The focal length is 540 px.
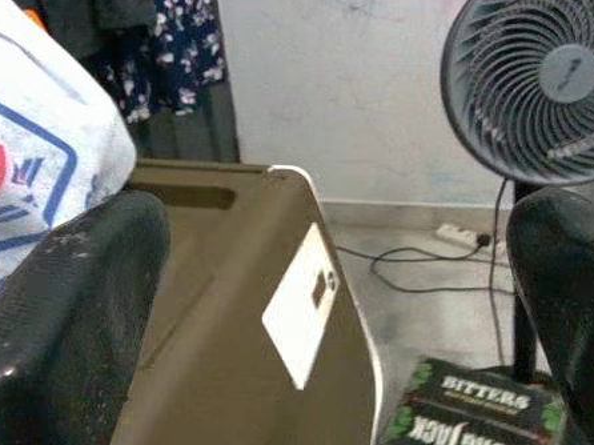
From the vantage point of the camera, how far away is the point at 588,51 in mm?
557

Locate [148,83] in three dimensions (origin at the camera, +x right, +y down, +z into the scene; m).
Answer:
(-0.262, -0.245, 0.949)

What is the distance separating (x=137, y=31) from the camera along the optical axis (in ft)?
2.952

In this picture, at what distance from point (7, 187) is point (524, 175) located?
0.541 metres

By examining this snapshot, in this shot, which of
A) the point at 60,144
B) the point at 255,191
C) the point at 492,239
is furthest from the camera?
the point at 492,239

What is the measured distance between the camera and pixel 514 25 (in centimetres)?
56.2

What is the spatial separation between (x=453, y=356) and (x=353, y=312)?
2.618ft

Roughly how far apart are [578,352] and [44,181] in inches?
9.78

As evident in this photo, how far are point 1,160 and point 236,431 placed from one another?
150 mm

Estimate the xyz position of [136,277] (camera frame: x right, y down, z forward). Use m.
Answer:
(-0.025, 0.009, 0.086)

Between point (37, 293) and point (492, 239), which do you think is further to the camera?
point (492, 239)

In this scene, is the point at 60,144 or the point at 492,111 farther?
the point at 492,111

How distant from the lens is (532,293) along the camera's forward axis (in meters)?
0.094

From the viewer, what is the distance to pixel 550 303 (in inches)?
3.43

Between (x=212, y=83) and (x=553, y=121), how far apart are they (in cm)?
74.7

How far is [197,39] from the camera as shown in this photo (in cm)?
108.6

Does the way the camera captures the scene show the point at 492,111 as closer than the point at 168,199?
No

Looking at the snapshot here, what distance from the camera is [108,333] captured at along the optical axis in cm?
7.5

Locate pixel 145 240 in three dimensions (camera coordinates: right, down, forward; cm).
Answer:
(-2.5, 0.3, 9.0)

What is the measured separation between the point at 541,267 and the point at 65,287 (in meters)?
0.071

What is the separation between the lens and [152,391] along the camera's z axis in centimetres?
20.6

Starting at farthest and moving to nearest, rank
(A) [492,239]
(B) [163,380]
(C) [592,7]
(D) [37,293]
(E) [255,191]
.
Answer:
(A) [492,239]
(C) [592,7]
(E) [255,191]
(B) [163,380]
(D) [37,293]

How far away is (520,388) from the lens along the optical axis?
85.5 cm
